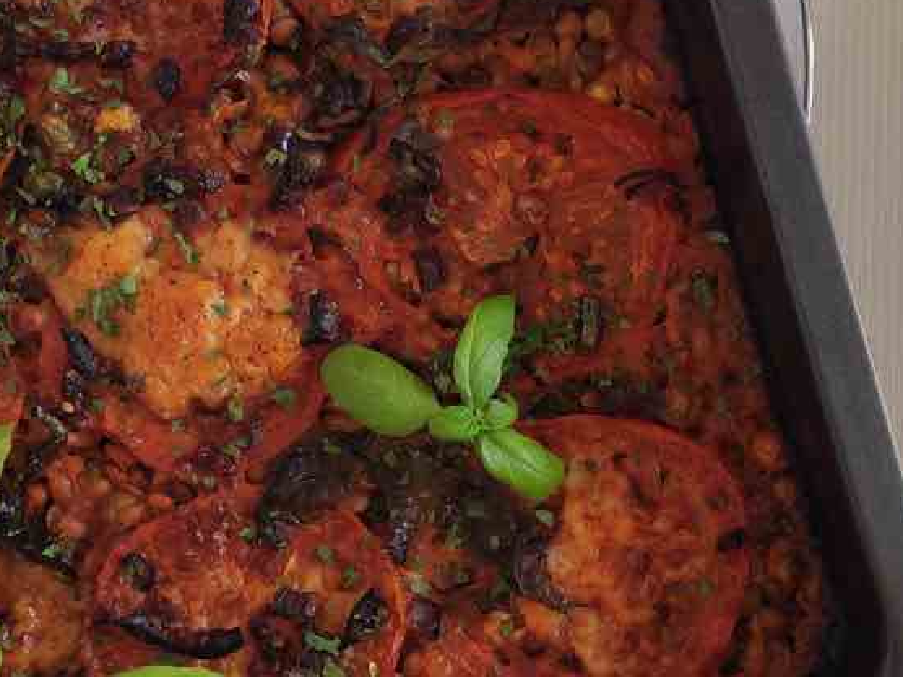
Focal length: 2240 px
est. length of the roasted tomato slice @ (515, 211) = 68 millimeters.
